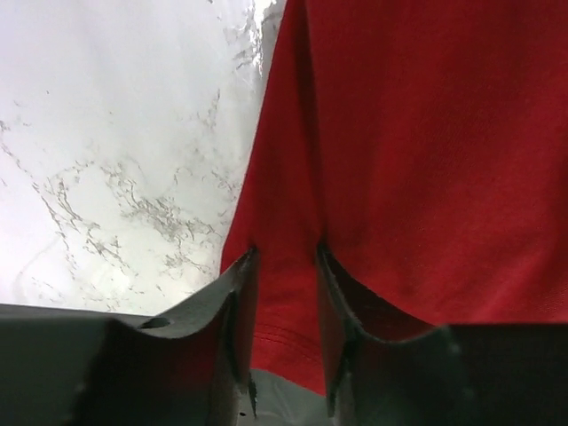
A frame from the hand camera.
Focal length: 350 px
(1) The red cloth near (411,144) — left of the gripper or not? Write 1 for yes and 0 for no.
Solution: 0
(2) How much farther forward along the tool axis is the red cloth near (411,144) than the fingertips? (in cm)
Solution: About 0.6 cm, forward only.
